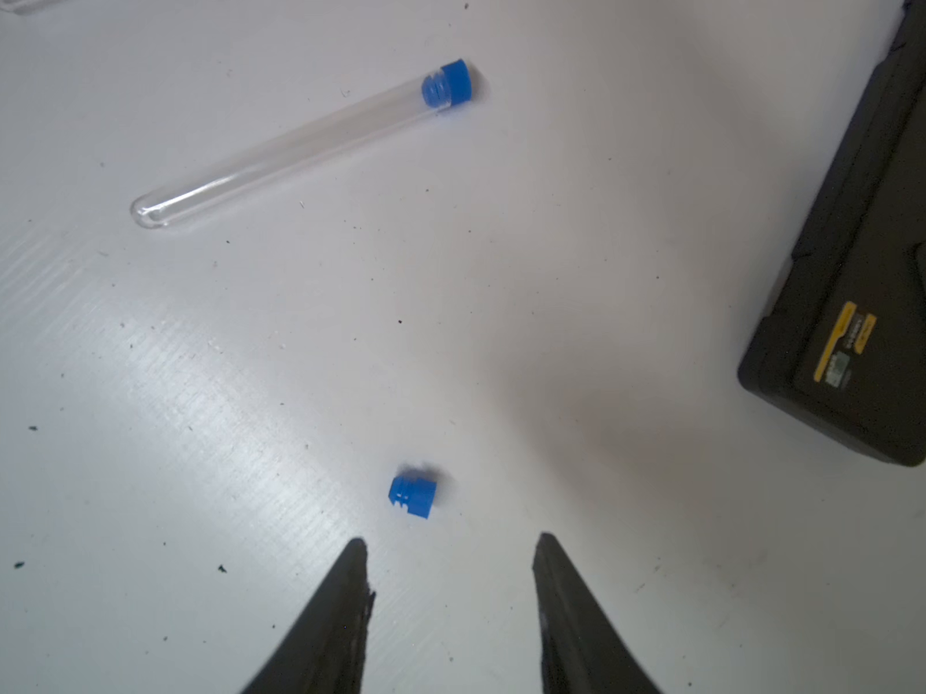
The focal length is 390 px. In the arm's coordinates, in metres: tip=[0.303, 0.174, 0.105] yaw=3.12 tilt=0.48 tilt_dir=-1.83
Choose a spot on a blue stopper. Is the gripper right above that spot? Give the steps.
Blue stopper: pixel (412, 490)
Going straight down, the gripper lands at: (420, 447)
Gap right in the picture: about -0.004 m
Gap up in the picture: about -0.017 m
Picture right, in the arm's axes = (cos(yaw), sin(yaw)) = (cos(3.12), sin(3.12)) = (-1.000, 0.022)
Picture up, in the arm's axes = (-sin(yaw), cos(yaw)) = (-0.022, -1.000)
Move = gap right * picture right + gap up * picture up = -0.004 * (-1.000, 0.022) + (-0.017) * (-0.022, -1.000) = (0.004, 0.017) m
Target = tip + move = (0.303, 0.174) + (0.004, 0.017) = (0.307, 0.191) m
Distance to move = sqrt(0.004^2 + 0.017^2) = 0.017 m
Lined up (within 0.02 m)? 0.017 < 0.02, so yes
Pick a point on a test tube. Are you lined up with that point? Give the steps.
Test tube: pixel (440, 90)
Going straight down, the gripper lands at: (420, 447)
Gap right in the picture: about 0.007 m
Gap up in the picture: about 0.160 m
Picture right, in the arm's axes = (cos(yaw), sin(yaw)) = (cos(3.12), sin(3.12)) = (-1.000, 0.022)
Picture up, in the arm's axes = (-sin(yaw), cos(yaw)) = (-0.022, -1.000)
Move = gap right * picture right + gap up * picture up = 0.007 * (-1.000, 0.022) + 0.160 * (-0.022, -1.000) = (-0.011, -0.160) m
Target = tip + move = (0.303, 0.174) + (-0.011, -0.160) = (0.292, 0.014) m
Distance to move = sqrt((-0.011)^2 + (-0.160)^2) = 0.160 m
Lined up (within 0.02 m)? 0.160 >= 0.02, so no
